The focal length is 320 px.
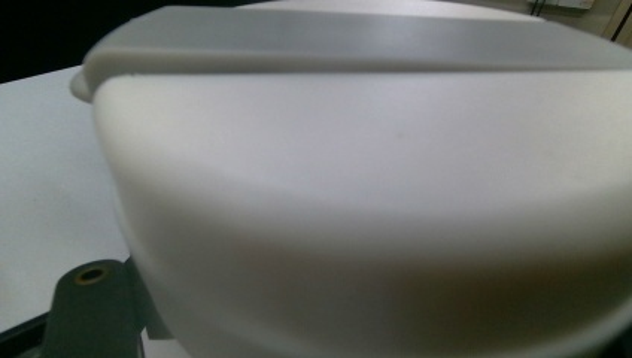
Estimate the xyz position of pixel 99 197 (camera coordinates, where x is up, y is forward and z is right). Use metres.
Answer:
(-0.011, 0.192, -0.129)

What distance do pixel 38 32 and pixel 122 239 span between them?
21.23 inches

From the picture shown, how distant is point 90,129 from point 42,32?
1.325 ft

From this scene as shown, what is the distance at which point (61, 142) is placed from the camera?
0.779ft

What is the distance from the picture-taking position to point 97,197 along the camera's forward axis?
19.2cm

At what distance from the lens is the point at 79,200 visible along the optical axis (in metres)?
0.189

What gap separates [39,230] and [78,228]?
0.020m

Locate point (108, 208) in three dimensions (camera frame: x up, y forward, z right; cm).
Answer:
(-1.6, 18.6, -12.0)

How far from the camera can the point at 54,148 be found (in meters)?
0.230

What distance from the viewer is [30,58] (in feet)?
1.659

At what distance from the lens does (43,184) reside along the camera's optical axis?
200mm

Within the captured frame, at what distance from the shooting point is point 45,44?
0.510 metres

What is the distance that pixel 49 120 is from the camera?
10.37 inches

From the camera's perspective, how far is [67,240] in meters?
0.166

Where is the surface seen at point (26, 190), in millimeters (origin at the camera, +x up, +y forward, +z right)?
(-6, 195, -175)
